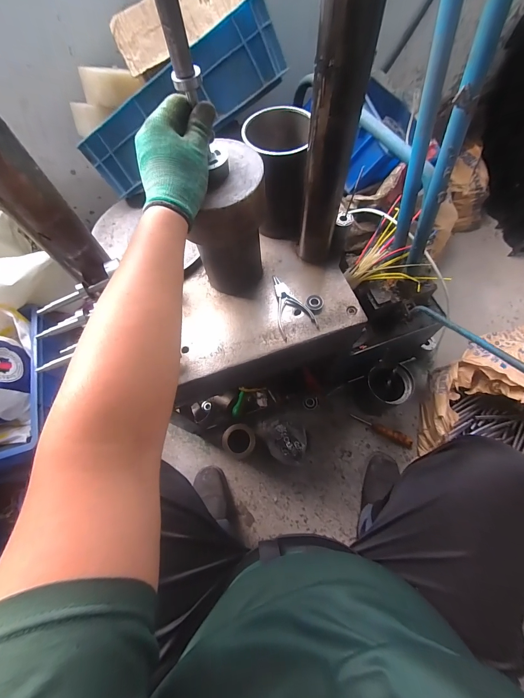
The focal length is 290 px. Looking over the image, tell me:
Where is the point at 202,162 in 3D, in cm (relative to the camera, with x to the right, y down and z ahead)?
(-6.8, -21.6, 33.3)

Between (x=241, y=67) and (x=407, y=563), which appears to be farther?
(x=241, y=67)

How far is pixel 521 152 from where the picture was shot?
1018mm

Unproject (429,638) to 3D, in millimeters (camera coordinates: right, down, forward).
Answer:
(169, 293, 293)

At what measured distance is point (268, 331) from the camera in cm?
54.2

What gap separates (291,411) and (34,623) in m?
0.78

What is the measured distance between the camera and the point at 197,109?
1.078 feet

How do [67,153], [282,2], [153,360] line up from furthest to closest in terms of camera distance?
[67,153], [282,2], [153,360]

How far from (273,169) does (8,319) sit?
2.460 feet

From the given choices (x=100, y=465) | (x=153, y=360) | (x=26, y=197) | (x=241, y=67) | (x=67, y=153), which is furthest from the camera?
(x=67, y=153)

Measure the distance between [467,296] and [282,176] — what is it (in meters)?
0.93

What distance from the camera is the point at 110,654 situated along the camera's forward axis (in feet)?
0.53

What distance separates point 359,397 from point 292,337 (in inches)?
19.48

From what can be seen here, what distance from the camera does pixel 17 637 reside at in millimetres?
151

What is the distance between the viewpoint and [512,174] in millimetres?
1061

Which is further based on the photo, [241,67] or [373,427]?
[373,427]

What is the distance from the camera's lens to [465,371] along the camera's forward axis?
780 mm

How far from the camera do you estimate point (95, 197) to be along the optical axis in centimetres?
93.9

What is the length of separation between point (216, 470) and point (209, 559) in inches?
16.12

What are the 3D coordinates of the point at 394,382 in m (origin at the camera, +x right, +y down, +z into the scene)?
(0.374, 0.094, 0.817)

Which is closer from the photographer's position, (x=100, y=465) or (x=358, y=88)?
(x=100, y=465)

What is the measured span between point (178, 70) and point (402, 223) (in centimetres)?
46.7

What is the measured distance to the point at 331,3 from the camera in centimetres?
27.9
